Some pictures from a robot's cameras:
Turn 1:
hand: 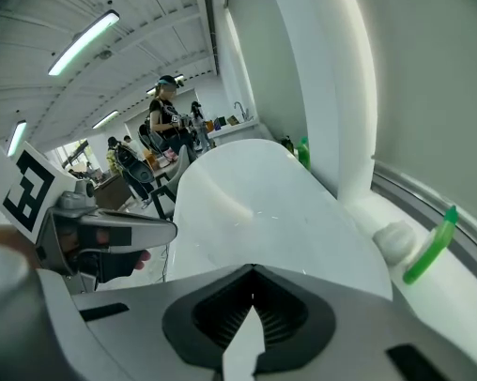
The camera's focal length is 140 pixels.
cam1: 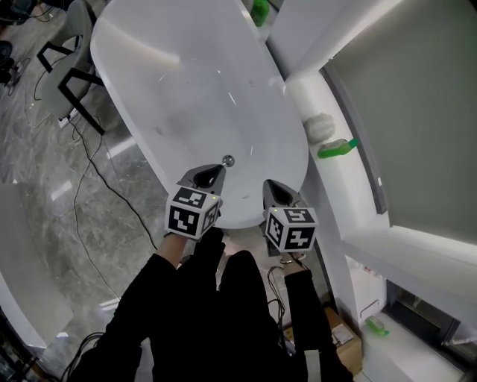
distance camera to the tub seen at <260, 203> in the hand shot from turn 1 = 1023 millimetres
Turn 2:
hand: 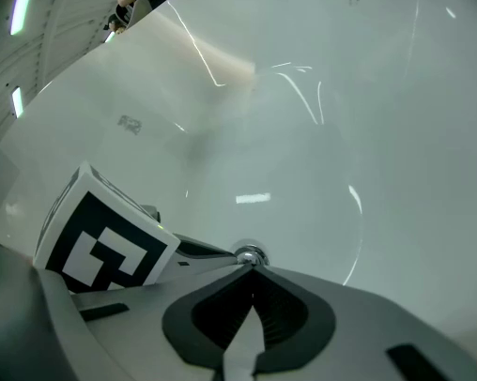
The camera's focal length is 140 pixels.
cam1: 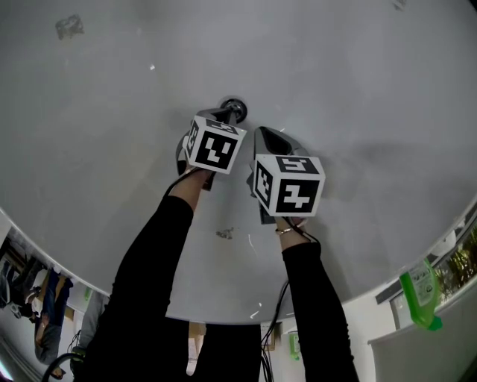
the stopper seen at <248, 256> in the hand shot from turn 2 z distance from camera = 205 millimetres
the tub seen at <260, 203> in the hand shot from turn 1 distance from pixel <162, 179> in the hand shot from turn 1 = 915 millimetres
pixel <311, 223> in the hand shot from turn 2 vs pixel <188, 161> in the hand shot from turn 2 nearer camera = pixel <311, 223> in the hand shot from turn 2
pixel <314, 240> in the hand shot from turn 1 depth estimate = 565 millimetres
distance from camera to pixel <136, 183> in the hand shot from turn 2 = 288 millimetres
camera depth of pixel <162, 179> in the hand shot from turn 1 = 1245 millimetres
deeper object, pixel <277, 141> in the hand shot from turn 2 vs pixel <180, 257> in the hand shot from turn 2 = pixel <277, 141> in the hand shot from turn 2
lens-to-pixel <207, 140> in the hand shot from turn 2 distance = 399 millimetres
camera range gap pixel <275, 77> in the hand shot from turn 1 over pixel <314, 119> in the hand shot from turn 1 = 469 millimetres
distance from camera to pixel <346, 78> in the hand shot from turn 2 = 198 millimetres
